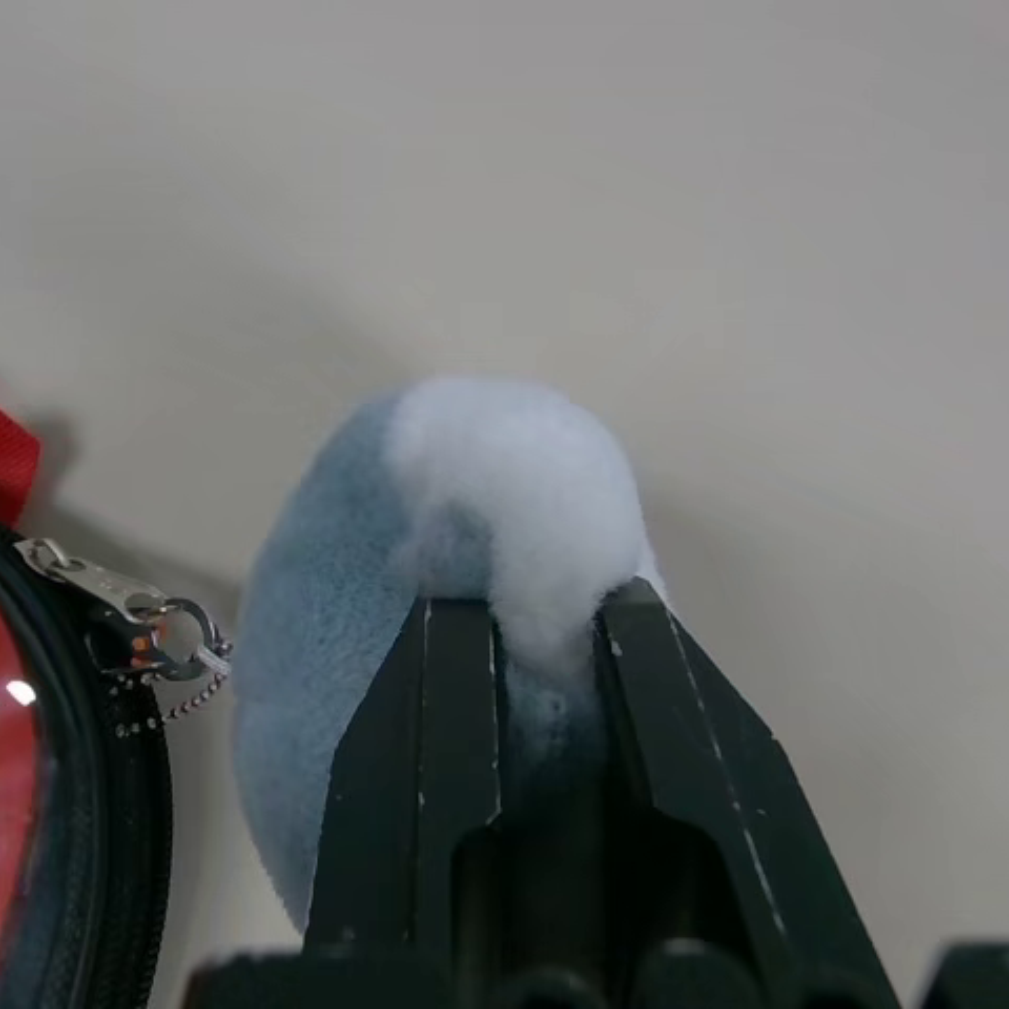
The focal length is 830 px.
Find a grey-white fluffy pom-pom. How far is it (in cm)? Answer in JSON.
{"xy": [459, 528], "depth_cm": 8.7}
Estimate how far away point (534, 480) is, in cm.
8.6
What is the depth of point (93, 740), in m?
0.156
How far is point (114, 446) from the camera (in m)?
0.192
